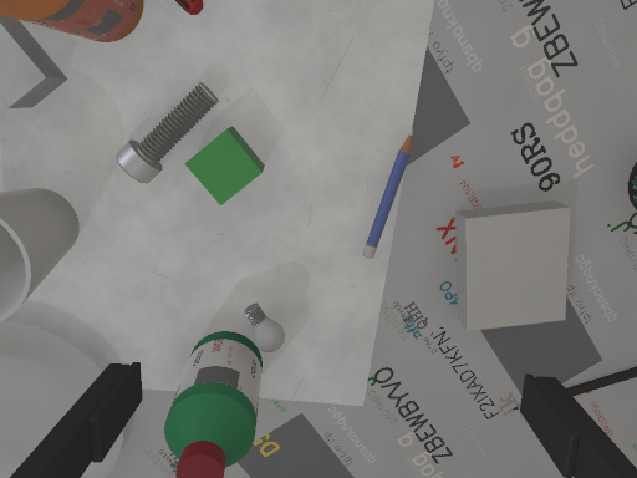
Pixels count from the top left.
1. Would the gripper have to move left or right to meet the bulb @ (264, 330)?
left
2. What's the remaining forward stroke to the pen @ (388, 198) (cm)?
around 29.3 cm
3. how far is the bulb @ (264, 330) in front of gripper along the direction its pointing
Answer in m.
around 0.278 m
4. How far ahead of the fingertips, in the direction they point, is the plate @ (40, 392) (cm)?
around 28.6 cm
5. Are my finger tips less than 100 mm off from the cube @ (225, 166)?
no
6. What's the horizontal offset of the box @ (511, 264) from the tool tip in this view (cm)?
15.0 cm to the right
